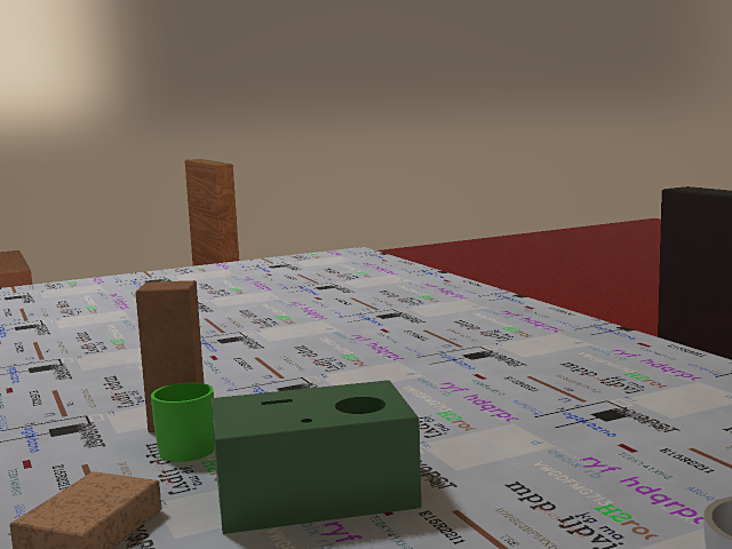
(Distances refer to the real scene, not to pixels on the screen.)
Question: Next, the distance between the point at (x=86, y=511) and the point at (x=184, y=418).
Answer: 10.5cm

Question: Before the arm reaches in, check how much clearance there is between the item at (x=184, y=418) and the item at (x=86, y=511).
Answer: 5.8cm

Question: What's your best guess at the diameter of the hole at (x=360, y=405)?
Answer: 2.8cm

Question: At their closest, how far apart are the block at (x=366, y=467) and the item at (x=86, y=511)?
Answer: 3.1cm

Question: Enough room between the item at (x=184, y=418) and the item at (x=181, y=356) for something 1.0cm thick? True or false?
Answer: true

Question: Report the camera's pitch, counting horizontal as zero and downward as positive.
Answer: 11 deg

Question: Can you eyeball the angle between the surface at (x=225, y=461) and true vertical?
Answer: 0 deg

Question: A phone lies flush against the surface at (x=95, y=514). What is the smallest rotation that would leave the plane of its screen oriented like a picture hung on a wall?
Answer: 90 deg

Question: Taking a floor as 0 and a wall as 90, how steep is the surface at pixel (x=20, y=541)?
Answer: 90 deg

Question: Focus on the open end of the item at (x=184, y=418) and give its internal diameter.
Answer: 3.5cm

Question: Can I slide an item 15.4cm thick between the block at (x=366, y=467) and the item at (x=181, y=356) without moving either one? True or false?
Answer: false

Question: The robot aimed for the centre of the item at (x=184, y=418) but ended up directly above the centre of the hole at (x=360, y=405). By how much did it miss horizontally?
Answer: 13.2cm

